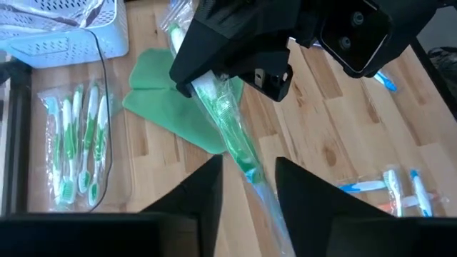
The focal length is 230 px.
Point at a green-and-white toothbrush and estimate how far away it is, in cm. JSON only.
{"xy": [68, 186], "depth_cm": 33.6}
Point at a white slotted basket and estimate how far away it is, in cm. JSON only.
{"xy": [56, 48], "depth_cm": 36.4}
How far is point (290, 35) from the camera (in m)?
0.169
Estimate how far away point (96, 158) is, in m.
0.357
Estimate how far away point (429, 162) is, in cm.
38.3
